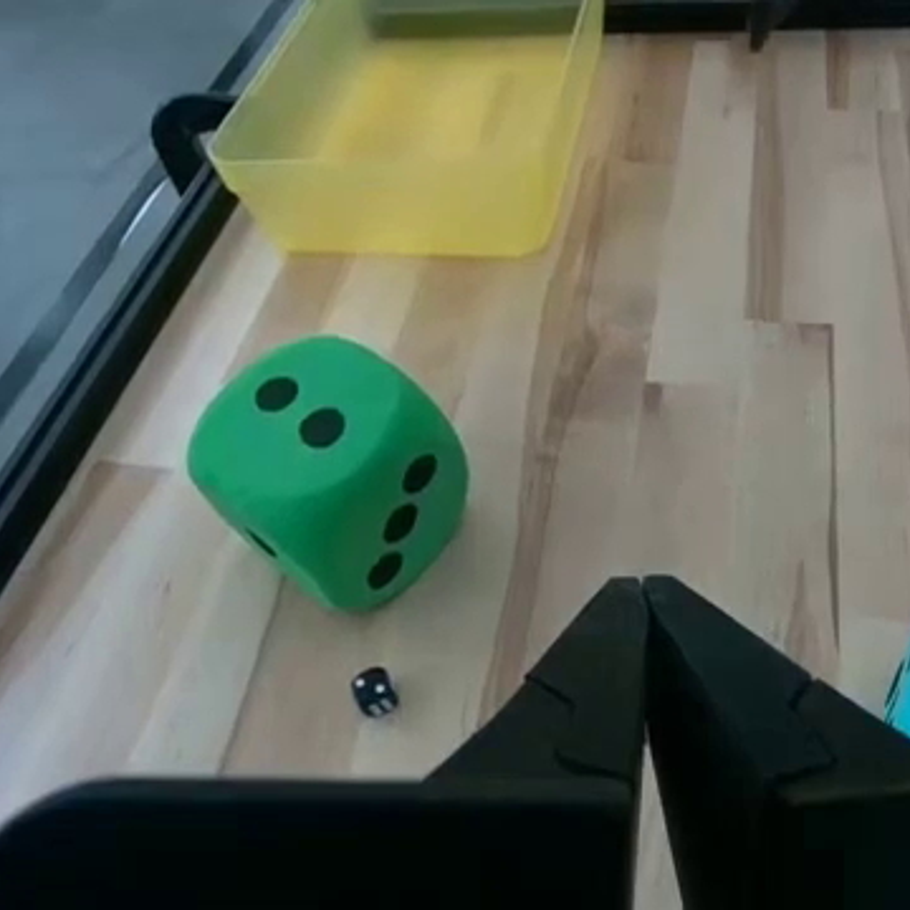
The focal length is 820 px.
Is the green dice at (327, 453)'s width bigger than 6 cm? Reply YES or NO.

YES.

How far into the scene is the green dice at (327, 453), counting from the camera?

28.7 cm.

